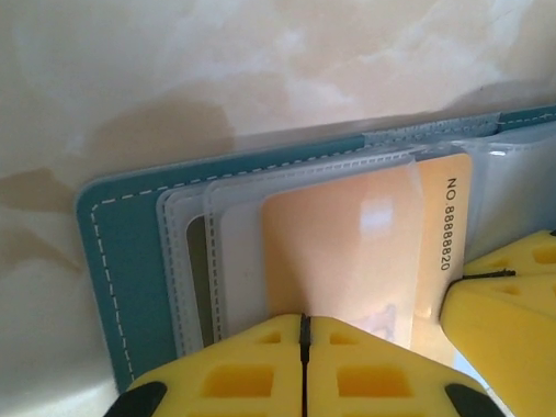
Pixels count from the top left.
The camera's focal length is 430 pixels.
[INFO] the open teal card holder at pixel x=123, y=244 alignment move from the gripper axis: Left by 3.3 cm; up by 2.8 cm.
